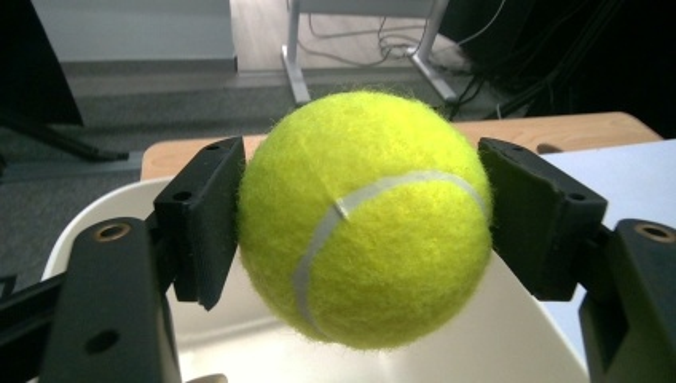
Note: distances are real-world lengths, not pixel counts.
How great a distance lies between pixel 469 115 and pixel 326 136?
1857 millimetres

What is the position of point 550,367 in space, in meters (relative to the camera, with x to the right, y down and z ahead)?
(0.088, 0.072, 0.141)

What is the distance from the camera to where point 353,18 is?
7.703 ft

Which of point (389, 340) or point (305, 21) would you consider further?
point (305, 21)

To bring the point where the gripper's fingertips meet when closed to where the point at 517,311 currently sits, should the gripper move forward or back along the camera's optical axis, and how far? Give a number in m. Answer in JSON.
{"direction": "forward", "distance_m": 0.047}

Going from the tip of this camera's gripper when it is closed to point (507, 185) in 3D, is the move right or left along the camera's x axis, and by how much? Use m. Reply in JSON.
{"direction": "right", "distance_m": 0.040}

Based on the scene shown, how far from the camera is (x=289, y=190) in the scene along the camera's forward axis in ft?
0.211

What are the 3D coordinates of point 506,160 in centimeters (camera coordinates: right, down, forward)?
(4.5, -0.8, 9.1)

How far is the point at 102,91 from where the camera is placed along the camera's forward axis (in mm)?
1472

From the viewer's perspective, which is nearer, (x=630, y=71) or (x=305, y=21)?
(x=630, y=71)

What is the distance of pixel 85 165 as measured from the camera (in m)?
1.221

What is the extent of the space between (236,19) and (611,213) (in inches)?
85.46

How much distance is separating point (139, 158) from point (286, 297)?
1408mm

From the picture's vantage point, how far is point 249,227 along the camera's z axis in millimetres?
73

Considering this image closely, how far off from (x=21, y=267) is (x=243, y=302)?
3.542 ft

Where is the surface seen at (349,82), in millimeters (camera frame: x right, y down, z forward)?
(64, -570, 1804)

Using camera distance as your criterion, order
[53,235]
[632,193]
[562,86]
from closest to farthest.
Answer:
[632,193] < [53,235] < [562,86]

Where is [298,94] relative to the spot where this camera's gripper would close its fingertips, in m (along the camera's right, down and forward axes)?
(-0.182, -0.437, 1.474)

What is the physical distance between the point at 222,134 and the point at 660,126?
1.610 m

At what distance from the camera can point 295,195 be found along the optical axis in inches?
2.50

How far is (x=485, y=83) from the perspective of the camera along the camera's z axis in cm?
200.1

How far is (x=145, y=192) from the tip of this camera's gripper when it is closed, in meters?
0.108

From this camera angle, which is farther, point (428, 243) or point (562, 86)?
point (562, 86)

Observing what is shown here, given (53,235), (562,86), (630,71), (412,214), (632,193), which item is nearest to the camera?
(412,214)

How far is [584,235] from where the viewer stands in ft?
0.248

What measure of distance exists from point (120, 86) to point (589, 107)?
1.989m

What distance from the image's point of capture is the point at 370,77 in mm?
1869
